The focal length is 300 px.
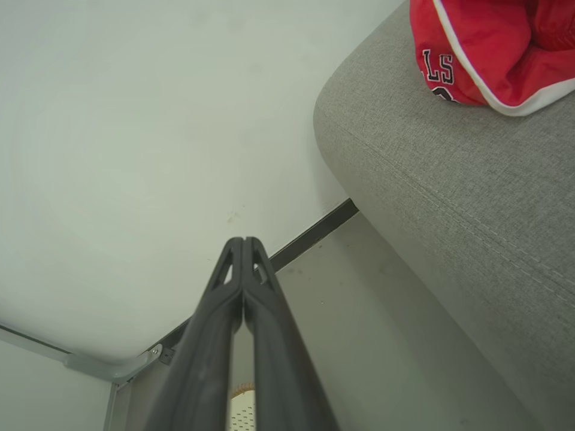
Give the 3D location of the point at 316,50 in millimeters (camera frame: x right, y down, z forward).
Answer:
(48, -276, 516)

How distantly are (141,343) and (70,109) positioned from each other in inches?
26.80

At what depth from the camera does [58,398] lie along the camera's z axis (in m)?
0.666

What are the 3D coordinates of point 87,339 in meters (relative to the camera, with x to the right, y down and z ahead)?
(-0.581, 0.359, 0.768)

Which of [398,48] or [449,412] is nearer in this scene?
[398,48]

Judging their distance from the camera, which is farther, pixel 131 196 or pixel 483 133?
pixel 131 196

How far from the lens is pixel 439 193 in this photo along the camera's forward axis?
23.0cm

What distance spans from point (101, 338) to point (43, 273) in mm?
274

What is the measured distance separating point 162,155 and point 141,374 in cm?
74.5

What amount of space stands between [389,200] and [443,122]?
8.0 centimetres

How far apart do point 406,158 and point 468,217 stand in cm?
7.8

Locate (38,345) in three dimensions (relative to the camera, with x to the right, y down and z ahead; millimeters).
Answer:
(-687, 356, 704)

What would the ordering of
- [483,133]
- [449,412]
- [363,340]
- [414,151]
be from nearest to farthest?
[483,133] < [414,151] < [449,412] < [363,340]

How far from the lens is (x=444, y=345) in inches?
18.23

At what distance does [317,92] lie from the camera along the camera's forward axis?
555mm

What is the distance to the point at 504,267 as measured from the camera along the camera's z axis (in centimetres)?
18.4

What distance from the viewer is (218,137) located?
1.827 feet

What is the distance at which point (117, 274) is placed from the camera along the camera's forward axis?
67.4cm

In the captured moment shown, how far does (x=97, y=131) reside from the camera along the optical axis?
50.0cm

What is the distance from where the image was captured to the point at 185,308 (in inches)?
31.01

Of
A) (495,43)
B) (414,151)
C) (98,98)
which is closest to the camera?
(495,43)

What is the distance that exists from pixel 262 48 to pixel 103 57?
0.829ft

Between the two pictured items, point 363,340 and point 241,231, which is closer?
point 363,340
